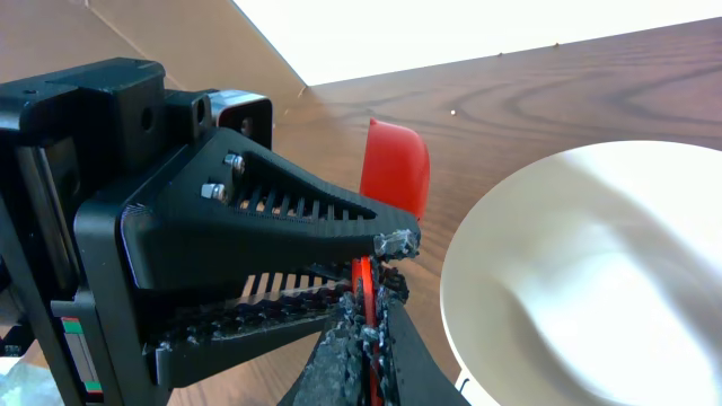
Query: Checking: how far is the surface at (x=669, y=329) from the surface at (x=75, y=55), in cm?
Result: 89.2 centimeters
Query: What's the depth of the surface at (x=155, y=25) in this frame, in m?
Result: 0.724 meters
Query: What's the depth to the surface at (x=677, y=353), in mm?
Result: 190 millimeters
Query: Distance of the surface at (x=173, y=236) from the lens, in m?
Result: 0.078 meters
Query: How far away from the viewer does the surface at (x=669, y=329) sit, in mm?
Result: 198 millimeters
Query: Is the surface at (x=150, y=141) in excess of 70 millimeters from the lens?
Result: yes
